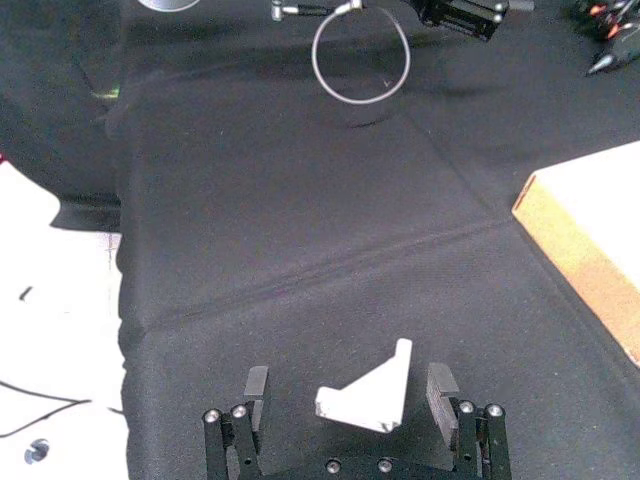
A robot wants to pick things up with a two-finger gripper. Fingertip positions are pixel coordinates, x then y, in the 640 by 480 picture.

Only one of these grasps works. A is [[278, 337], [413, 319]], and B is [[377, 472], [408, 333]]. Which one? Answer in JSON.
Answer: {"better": "B", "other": "misses"}

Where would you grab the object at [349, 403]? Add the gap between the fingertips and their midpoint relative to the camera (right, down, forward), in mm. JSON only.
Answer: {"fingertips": [[350, 370], [405, 452]], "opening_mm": 48, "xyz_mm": [30, 87, 204]}

